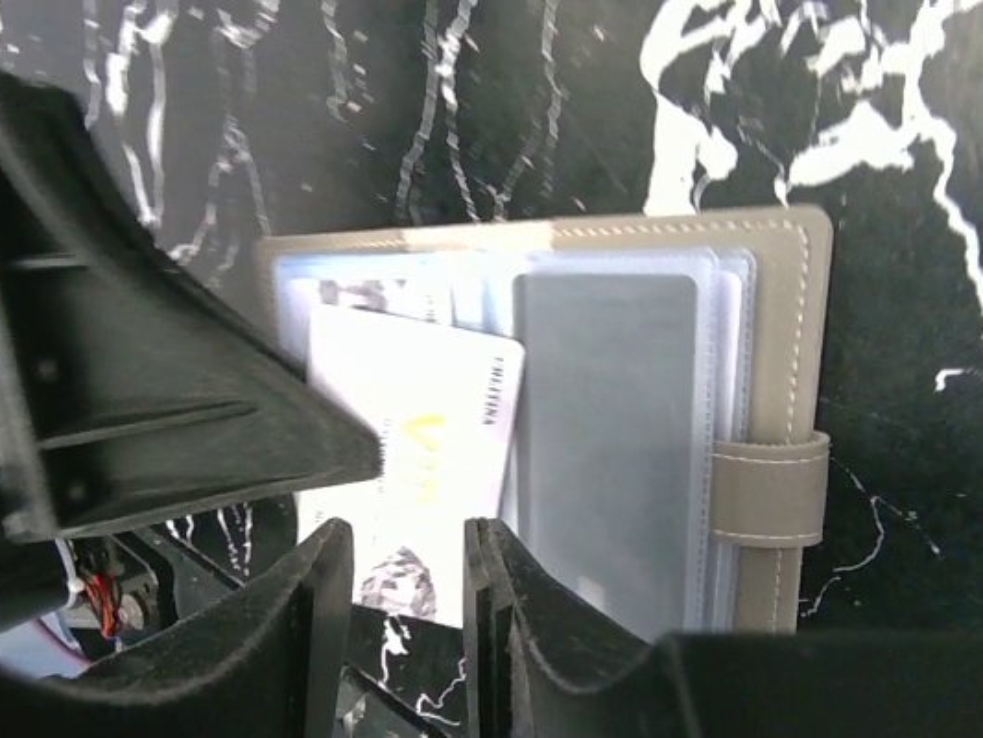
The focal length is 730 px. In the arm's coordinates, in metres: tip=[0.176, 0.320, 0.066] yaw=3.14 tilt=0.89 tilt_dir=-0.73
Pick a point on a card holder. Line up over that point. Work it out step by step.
Card holder: pixel (766, 508)
Going straight down, the gripper lands at: (516, 480)
Error right in the picture ≈ 0.059 m
Error up in the picture ≈ 0.012 m, ignoring height (the point only appears below the landing spot because of the viewpoint)
Picture right, in the arm's axes = (cos(yaw), sin(yaw)) = (cos(3.14), sin(3.14)) = (-1.000, 0.002)
Picture up, in the arm's axes = (-sin(yaw), cos(yaw)) = (-0.002, -1.000)
Move = error right * picture right + error up * picture up = 0.059 * (-1.000, 0.002) + 0.012 * (-0.002, -1.000) = (-0.059, -0.012) m
New position = tip + move = (0.176, 0.320) + (-0.059, -0.012) = (0.117, 0.308) m
Length of the move = sqrt((-0.059)^2 + (-0.012)^2) = 0.060 m
Lined up before moving (within 0.02 m)? 0.060 >= 0.02, so no
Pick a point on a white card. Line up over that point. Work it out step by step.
White card: pixel (434, 388)
Going straight down, the gripper lands at: (516, 480)
Error right in the picture ≈ -0.024 m
Error up in the picture ≈ 0.020 m
Picture right, in the arm's axes = (cos(yaw), sin(yaw)) = (cos(3.14), sin(3.14)) = (-1.000, 0.002)
Picture up, in the arm's axes = (-sin(yaw), cos(yaw)) = (-0.002, -1.000)
Move = error right * picture right + error up * picture up = -0.024 * (-1.000, 0.002) + 0.020 * (-0.002, -1.000) = (0.024, -0.020) m
New position = tip + move = (0.176, 0.320) + (0.024, -0.020) = (0.200, 0.300) m
Length of the move = sqrt(0.024^2 + (-0.020)^2) = 0.031 m
Lined up before moving (within 0.02 m)? 0.031 >= 0.02, so no
